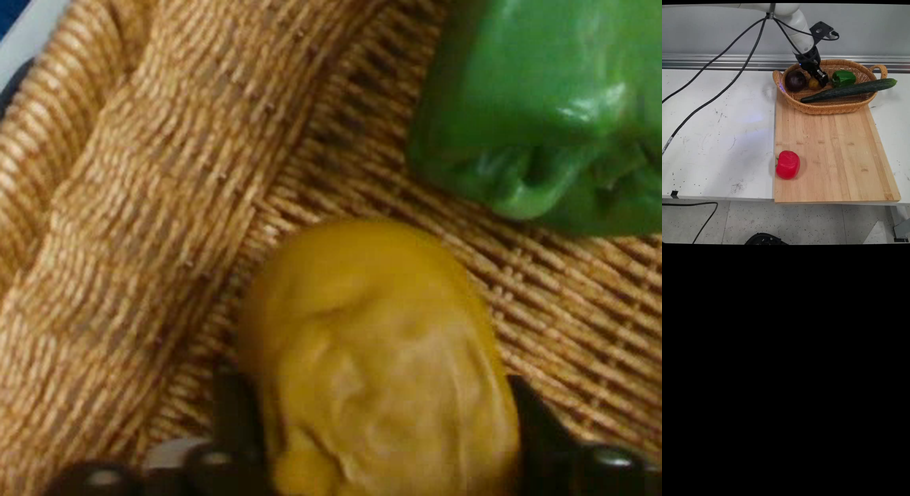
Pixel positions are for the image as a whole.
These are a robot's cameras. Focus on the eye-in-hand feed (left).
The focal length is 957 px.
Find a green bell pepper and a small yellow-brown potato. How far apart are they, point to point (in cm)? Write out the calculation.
Green bell pepper: at (594, 40), depth ≈ 18.1 cm
Small yellow-brown potato: at (383, 384), depth ≈ 15.6 cm
Gap across the image ≈ 7.5 cm
Depth gap = 18.1 - 15.6 = 2.5 cm
Straight-line distance = √(gap across the image² + depth gap²) = √(7.5² + 2.5²) = 7.9 cm
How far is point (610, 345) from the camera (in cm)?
23.2
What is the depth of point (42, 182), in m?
0.176
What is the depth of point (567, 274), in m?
0.236
